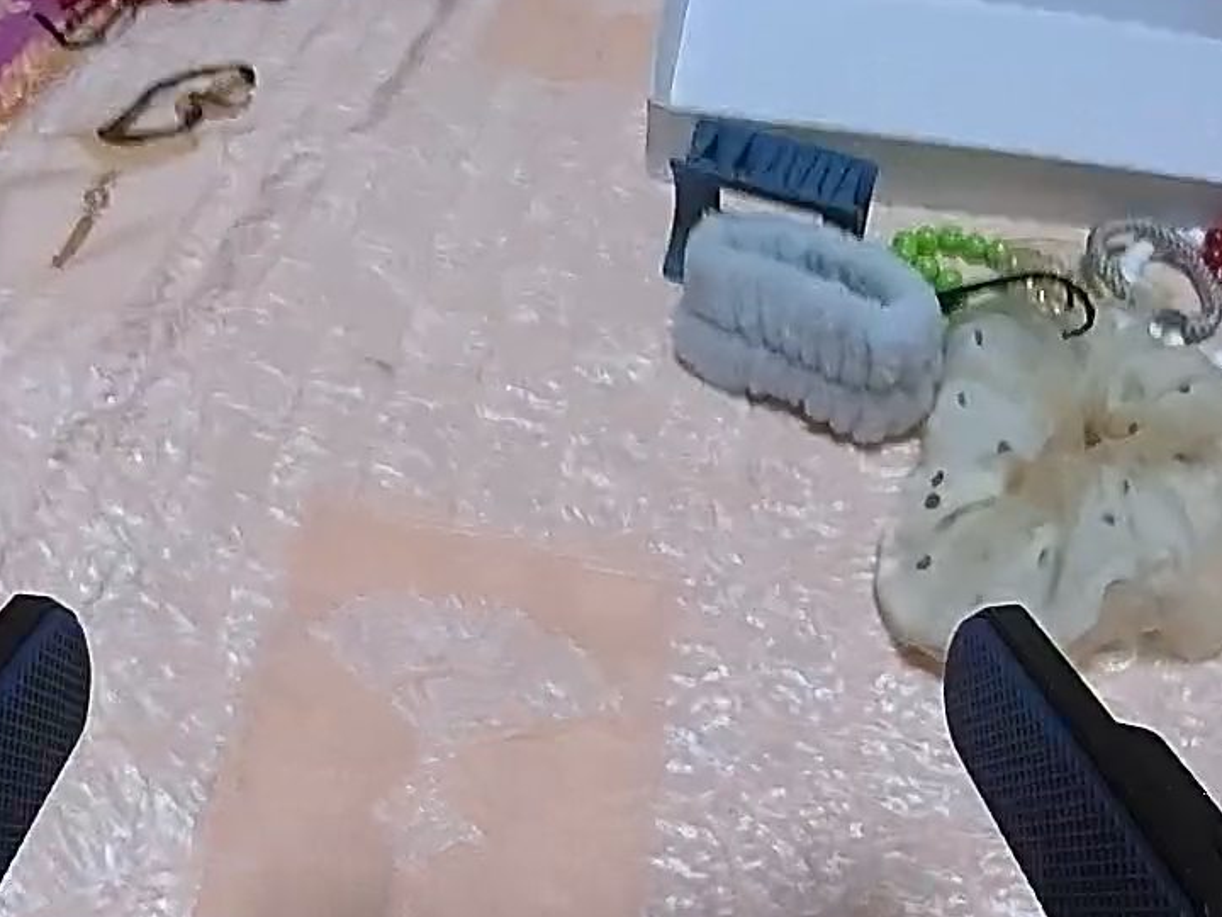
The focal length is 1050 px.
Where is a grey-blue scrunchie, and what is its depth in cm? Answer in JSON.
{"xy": [810, 320], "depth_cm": 27.4}
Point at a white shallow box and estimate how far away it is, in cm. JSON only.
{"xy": [971, 56], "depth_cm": 45.7}
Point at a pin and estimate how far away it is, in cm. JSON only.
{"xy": [173, 116], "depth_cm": 45.5}
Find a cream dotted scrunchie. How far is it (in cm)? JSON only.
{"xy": [1073, 489], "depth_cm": 23.4}
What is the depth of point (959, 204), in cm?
36.6
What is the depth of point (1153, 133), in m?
0.404
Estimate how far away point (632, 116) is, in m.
0.427
